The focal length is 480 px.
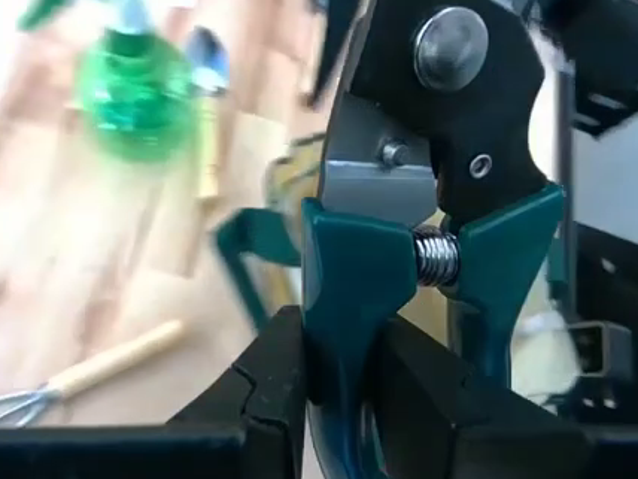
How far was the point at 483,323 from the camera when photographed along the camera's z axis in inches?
4.05

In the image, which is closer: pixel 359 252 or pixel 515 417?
pixel 515 417

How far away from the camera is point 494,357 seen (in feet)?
0.35

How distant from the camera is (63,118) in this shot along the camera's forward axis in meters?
0.37

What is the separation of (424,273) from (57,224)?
1.089 feet

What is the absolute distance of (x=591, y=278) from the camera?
509mm

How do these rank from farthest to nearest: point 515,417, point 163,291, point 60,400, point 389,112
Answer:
1. point 163,291
2. point 60,400
3. point 389,112
4. point 515,417

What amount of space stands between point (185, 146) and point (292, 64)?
13.4cm

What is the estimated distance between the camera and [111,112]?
341 millimetres

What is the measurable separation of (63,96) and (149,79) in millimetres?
100

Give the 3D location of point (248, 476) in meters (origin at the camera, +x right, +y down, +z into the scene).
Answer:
(-0.005, 0.018, 0.036)

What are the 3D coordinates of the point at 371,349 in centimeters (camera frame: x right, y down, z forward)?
(1.0, 2.1, 9.3)

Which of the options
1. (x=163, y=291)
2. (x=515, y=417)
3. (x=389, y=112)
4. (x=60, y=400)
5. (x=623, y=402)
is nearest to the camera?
(x=515, y=417)

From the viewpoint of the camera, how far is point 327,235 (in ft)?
0.28

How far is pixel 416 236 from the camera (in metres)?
0.10

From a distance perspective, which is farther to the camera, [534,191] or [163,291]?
[163,291]

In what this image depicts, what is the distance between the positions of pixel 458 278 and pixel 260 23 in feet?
1.39

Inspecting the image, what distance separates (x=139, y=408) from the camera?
326mm

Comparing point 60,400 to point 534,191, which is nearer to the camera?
point 534,191

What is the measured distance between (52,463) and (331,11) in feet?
0.69

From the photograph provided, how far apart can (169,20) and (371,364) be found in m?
0.43

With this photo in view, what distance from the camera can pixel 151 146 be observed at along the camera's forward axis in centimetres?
38.6

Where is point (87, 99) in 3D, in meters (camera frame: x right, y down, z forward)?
(-0.165, -0.100, 0.334)
